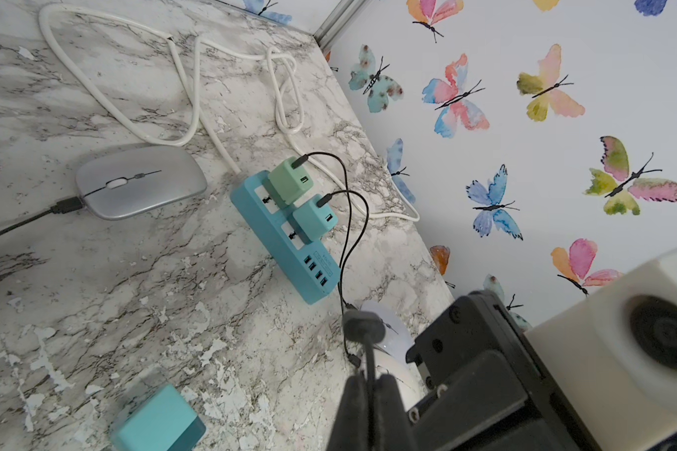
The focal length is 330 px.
If a tracker's offset is estimated x minus true x (rightward positive), and it put the estimate on the silver wireless mouse when the truth was the teal power strip, is the offset negative or positive? Negative
In a list sorted by increasing x-coordinate, would an object exactly at the image centre come after or before the silver wireless mouse? After
